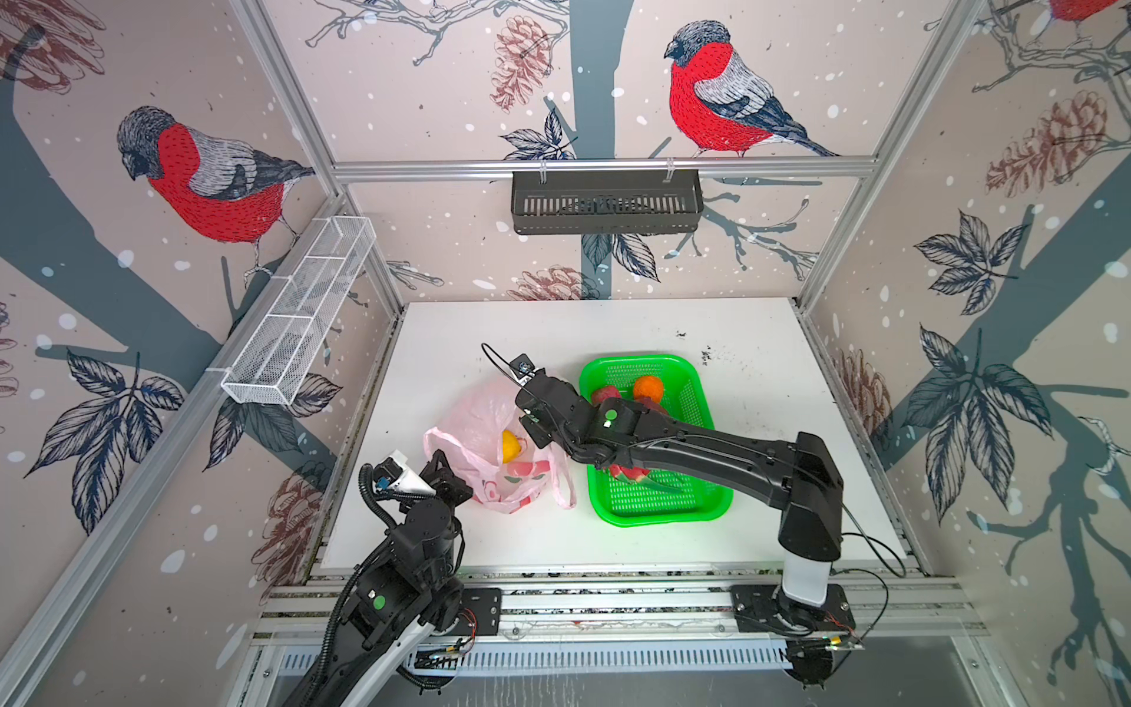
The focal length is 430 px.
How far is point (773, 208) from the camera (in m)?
1.08
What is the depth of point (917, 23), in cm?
79.0
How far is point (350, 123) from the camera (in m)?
0.92
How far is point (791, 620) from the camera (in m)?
0.66
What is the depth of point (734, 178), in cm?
102.2
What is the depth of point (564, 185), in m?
0.98
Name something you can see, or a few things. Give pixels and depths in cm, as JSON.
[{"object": "white wire mesh shelf", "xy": [294, 314], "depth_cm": 79.7}, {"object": "black hanging wire basket", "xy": [577, 202], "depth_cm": 110.4}]
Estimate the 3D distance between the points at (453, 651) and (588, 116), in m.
1.04
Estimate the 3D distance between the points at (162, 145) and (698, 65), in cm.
90.5
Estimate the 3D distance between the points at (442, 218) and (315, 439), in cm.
58.9
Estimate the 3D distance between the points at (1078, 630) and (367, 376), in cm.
140.5
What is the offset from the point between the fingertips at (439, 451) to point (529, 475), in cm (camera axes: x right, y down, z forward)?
15.2, 6.4, 6.6
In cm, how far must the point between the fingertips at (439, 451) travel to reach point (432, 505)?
19.2
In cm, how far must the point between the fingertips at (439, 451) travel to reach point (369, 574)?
22.5
